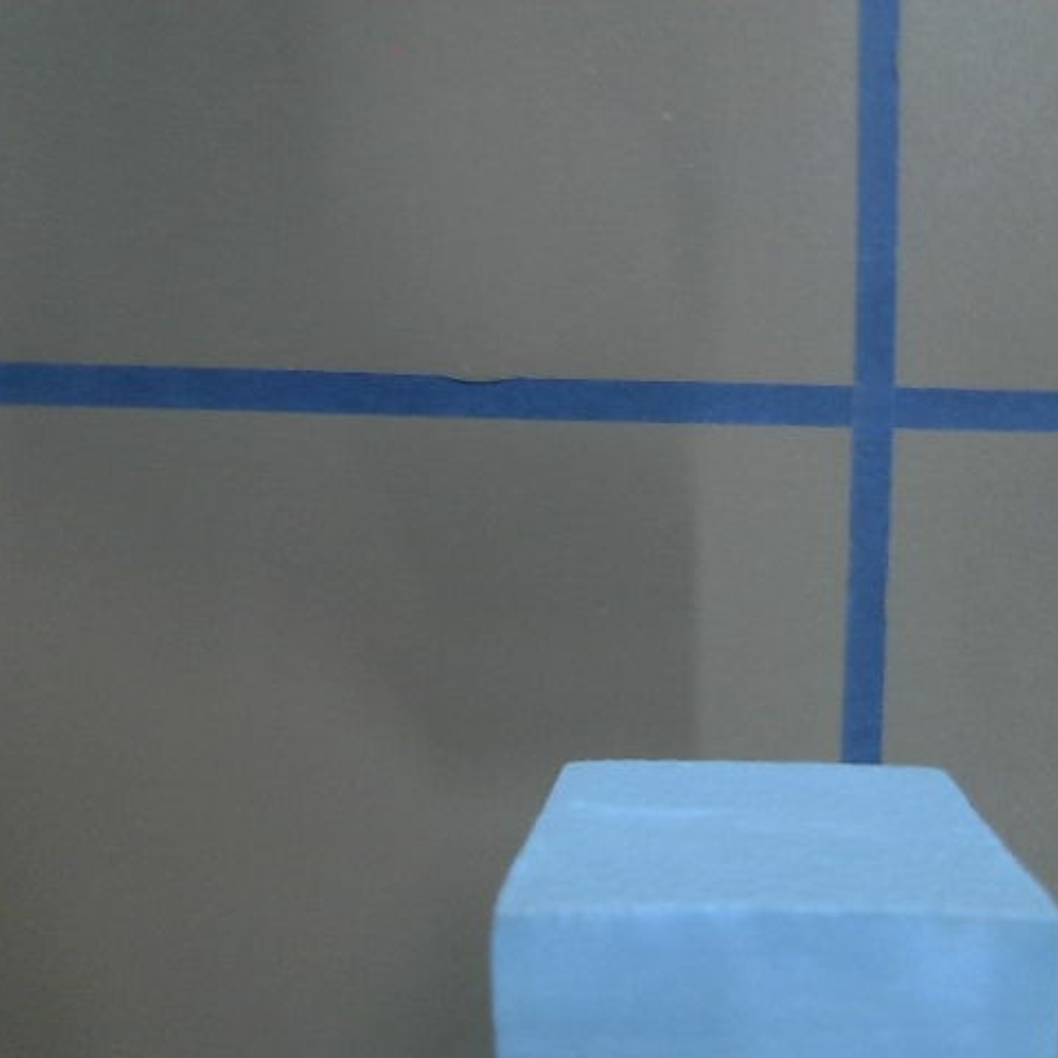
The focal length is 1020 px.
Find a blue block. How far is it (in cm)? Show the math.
Pixel: (693, 909)
Edge pixels: (497, 910), (1056, 910)
Size in pixels = 1056 - 497 = 559 px
True size ≈ 6.2 cm
Distance = focal length × true size / size in pixels = 1020 × 6.2 / 559 = 11.3 cm
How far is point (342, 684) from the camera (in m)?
0.241
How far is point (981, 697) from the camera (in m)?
0.246
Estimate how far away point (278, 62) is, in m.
0.237
